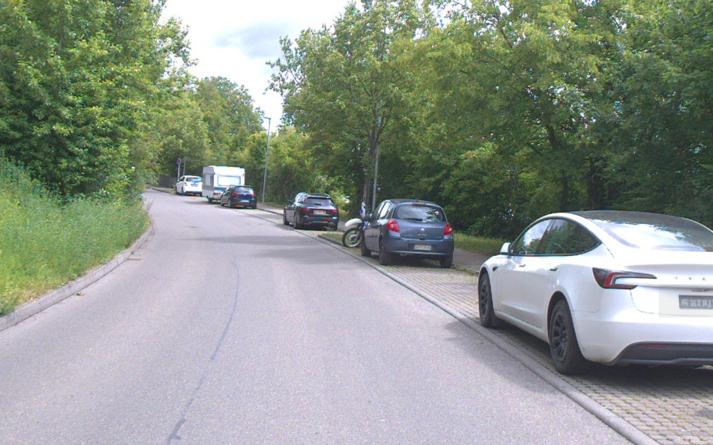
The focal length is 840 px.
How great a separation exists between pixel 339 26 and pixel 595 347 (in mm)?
22093

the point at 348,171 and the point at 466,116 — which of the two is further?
the point at 348,171

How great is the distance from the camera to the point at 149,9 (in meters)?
22.9

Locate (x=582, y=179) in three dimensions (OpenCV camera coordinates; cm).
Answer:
(616, -112, 2287)

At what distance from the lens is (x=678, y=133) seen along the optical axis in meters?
14.6

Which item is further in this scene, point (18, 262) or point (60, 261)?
point (60, 261)

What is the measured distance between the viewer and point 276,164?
199ft

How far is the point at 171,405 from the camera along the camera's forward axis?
6.48 m

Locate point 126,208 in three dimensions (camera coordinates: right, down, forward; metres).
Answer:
(-6.13, -0.36, 22.57)

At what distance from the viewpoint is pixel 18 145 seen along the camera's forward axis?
20.5 m

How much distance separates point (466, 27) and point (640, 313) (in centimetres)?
1500

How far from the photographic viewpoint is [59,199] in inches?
745

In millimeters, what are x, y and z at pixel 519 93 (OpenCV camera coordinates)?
(3976, -2999, 20386)

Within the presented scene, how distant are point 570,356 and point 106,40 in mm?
18539

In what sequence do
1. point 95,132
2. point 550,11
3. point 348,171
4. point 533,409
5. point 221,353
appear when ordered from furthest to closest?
point 348,171, point 95,132, point 550,11, point 221,353, point 533,409

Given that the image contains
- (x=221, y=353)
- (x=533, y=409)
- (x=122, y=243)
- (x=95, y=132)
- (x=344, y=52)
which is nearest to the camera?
(x=533, y=409)

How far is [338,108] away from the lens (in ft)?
87.7

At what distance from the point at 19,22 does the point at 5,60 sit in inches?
73.6

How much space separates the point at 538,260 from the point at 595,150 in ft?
37.9

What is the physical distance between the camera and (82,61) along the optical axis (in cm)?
2039

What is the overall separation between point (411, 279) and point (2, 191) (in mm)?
9138

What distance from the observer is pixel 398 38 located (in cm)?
2749
